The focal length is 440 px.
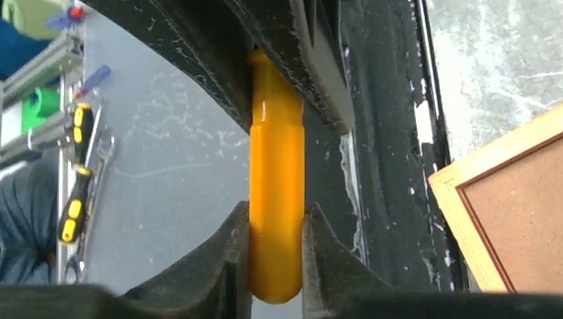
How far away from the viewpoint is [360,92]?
1.106ft

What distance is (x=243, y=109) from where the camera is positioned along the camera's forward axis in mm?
124

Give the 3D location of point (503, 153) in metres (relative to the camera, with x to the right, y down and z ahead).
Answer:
(0.130, -0.003, 0.249)

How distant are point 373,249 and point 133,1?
0.871ft

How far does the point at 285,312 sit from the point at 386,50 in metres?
0.227

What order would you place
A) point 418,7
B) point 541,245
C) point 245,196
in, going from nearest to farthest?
point 541,245 → point 418,7 → point 245,196

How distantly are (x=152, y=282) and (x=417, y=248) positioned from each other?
24.7 cm

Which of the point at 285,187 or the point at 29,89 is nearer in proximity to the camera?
the point at 285,187

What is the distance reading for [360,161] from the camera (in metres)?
0.331

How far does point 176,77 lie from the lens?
499mm

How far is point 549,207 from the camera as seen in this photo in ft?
0.785

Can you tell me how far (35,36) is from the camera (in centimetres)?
198.7

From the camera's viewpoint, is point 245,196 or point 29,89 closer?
point 245,196

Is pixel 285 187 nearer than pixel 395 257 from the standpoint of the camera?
Yes

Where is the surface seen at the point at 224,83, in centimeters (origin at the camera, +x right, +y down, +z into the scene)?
(-1.5, -2.0, 11.5)

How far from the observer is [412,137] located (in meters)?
0.307

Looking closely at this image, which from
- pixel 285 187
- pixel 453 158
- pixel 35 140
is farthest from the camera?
pixel 35 140

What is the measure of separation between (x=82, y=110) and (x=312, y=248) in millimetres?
580

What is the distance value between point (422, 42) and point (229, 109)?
22.8 centimetres

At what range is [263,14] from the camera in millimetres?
93

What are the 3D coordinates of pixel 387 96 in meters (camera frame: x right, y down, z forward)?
(0.079, -0.047, 0.322)

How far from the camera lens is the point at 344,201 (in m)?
0.333

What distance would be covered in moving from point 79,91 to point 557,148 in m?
0.623
